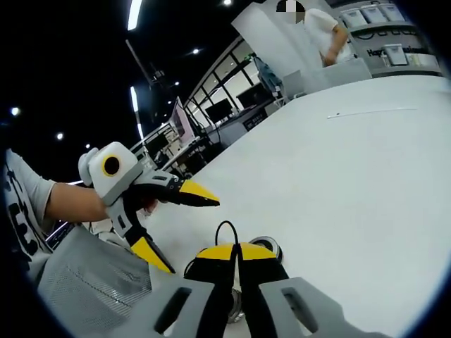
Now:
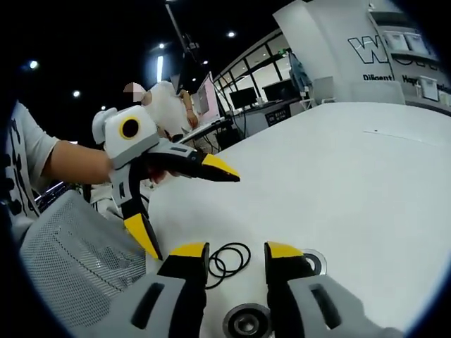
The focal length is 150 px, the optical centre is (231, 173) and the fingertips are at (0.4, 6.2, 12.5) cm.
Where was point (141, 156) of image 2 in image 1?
[130, 188]
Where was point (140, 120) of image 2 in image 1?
[119, 156]
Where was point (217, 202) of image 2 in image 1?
[211, 217]
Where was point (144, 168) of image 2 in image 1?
[137, 198]
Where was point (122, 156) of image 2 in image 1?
[111, 193]
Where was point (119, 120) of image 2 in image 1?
[100, 160]
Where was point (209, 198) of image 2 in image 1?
[204, 216]
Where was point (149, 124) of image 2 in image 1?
[128, 157]
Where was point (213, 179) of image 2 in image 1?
[194, 205]
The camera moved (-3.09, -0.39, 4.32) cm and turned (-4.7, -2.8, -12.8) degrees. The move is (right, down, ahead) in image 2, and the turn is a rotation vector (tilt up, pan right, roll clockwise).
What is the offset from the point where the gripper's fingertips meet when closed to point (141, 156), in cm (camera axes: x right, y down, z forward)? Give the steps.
Match in image 1: (130, 188)
Lens distortion: too large to triangulate
Depth by eye ≈ 17.6 cm
Right of the camera ≈ -12.1 cm
Down from the camera ≈ -2.3 cm
From the fingertips = (right, down, depth) − fingertips = (-12.1, -2.3, 17.6) − (0.4, 6.2, 12.5) = (-12.5, -8.5, 5.1) cm
Between the fingers? no
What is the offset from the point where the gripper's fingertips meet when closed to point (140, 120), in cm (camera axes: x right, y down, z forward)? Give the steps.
Match in image 1: (119, 156)
Lens distortion: too large to triangulate
Depth by eye ≈ 15.3 cm
Right of the camera ≈ -11.3 cm
Down from the camera ≈ -6.6 cm
From the fingertips = (right, down, depth) − fingertips = (-11.3, -6.6, 15.3) − (0.4, 6.2, 12.5) = (-11.7, -12.8, 2.8) cm
Between the fingers? no
